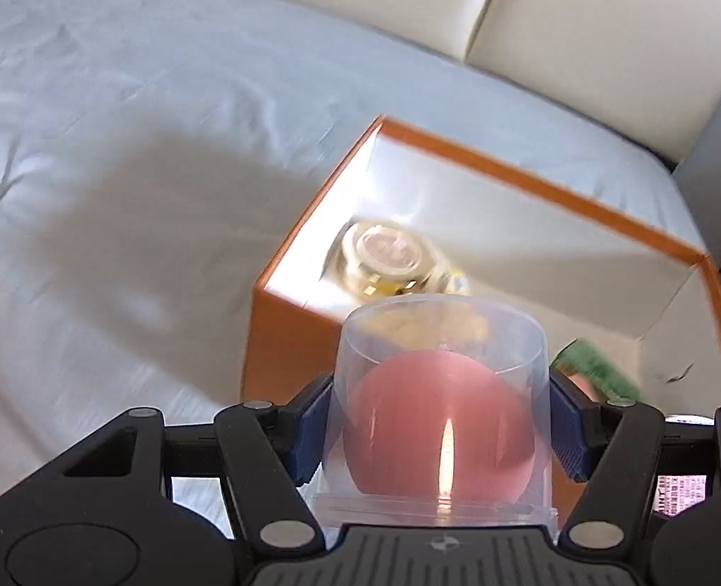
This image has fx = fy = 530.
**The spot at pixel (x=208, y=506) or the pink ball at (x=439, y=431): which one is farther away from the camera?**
The spot at pixel (x=208, y=506), I'd say.

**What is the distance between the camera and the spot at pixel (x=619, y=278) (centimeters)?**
Roughly 40.7 cm.

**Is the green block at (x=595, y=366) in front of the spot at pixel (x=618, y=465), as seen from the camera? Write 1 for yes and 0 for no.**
0

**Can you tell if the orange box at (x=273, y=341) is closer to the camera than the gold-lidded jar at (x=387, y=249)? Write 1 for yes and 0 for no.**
1

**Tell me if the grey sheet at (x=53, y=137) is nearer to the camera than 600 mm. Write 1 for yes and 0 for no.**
1

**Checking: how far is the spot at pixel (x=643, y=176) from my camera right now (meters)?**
I'd say 0.747 m.

